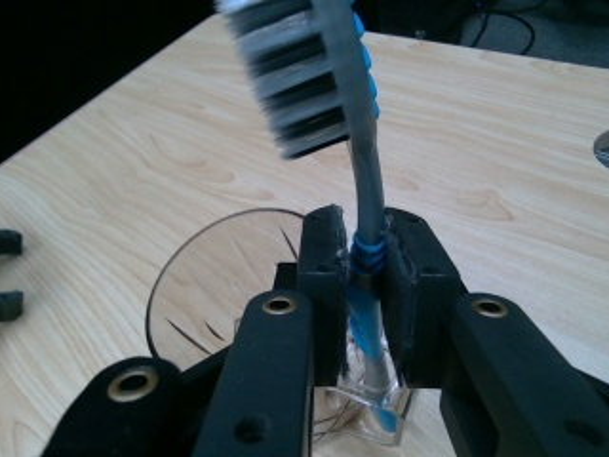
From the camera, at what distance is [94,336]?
29.4cm

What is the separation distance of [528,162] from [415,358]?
25.3 centimetres

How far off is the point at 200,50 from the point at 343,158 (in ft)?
1.02

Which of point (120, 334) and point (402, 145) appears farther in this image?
point (402, 145)

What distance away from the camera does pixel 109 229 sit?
36.2 centimetres

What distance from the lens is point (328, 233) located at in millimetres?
91

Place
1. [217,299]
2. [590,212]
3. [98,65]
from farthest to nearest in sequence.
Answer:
1. [98,65]
2. [590,212]
3. [217,299]

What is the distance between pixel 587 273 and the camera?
0.22m

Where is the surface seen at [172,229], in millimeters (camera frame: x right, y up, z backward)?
(-106, -1, -339)

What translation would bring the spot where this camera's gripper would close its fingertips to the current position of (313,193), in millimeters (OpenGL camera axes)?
(-8, 34, -208)

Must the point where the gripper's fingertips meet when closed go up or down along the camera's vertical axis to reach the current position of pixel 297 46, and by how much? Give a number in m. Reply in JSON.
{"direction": "up", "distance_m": 0.038}

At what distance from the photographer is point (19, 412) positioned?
0.27 metres

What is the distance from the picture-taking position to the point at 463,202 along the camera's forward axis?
27.5cm

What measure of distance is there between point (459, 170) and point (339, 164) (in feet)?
0.30

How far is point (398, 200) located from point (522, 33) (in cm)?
146.4

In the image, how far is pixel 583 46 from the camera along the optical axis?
1.27m

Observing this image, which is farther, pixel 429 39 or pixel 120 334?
pixel 429 39

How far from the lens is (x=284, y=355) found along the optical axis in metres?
0.06

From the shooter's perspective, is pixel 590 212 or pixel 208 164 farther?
pixel 208 164

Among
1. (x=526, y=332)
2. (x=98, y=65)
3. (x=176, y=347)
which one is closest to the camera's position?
(x=526, y=332)

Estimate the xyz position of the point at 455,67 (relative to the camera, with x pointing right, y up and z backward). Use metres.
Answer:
(0.138, 0.147, -0.368)

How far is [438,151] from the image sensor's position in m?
0.31

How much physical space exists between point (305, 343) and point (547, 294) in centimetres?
20.8

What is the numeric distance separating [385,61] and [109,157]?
296 mm

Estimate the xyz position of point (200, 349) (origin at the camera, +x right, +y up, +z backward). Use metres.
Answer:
(-0.046, -0.054, -0.189)

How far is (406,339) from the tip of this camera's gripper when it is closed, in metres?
0.04

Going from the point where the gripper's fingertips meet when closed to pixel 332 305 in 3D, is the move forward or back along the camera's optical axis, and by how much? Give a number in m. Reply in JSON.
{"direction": "back", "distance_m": 0.034}
